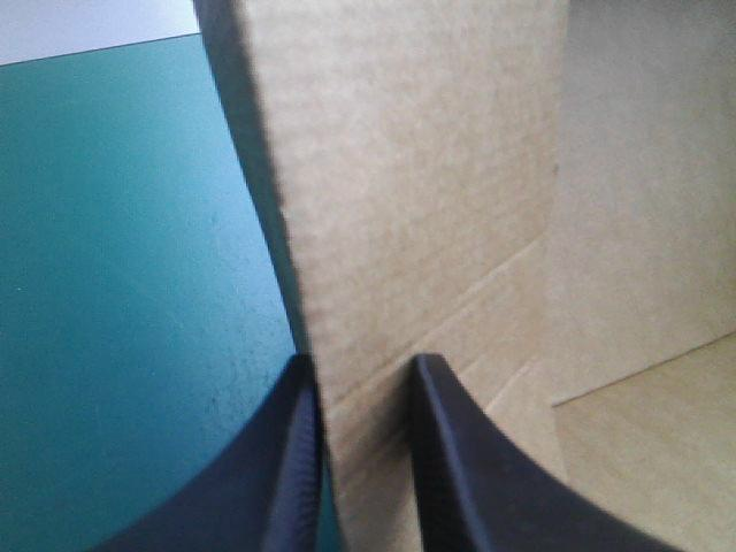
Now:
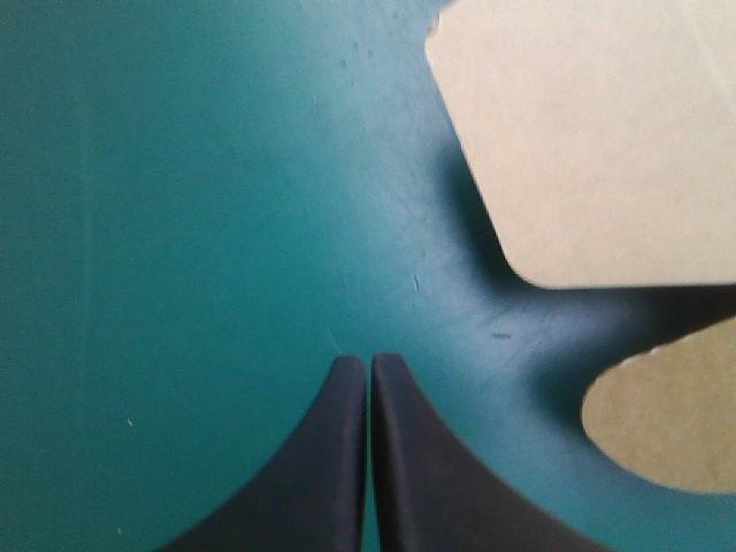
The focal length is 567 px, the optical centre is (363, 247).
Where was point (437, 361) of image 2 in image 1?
out of view
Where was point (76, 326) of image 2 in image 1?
out of view
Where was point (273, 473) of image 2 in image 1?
on the gripper
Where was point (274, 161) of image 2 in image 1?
out of view
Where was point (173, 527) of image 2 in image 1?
out of view
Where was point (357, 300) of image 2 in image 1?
out of view
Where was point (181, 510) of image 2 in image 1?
out of view
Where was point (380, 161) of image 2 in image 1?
out of view
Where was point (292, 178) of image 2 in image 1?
out of view
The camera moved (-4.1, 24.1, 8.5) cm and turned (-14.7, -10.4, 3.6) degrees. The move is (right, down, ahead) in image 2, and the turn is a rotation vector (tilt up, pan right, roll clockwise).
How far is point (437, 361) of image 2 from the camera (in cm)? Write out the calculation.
Match in image 1: out of view, so can't triangulate
Estimated depth ≈ 28.9 cm
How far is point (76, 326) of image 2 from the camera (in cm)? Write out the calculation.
Match in image 1: out of view, so can't triangulate
Estimated depth ≈ 31.3 cm
